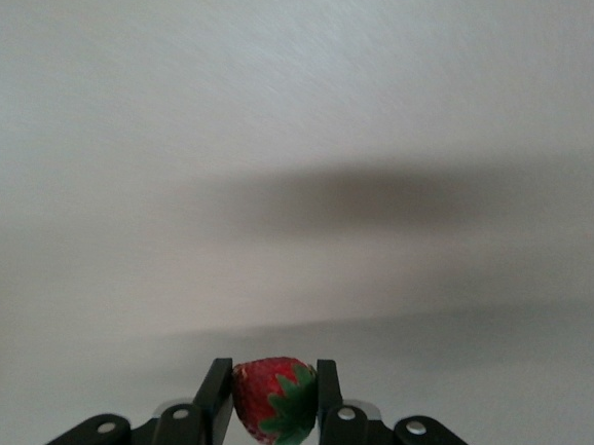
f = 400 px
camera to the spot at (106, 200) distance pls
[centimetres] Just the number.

18.5

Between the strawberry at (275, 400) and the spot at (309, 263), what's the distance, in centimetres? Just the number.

6.5

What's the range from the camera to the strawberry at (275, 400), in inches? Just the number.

5.1

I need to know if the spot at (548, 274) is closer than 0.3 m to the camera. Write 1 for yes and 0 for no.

1

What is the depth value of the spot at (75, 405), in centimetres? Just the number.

22.1

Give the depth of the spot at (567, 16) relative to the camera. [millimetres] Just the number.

142

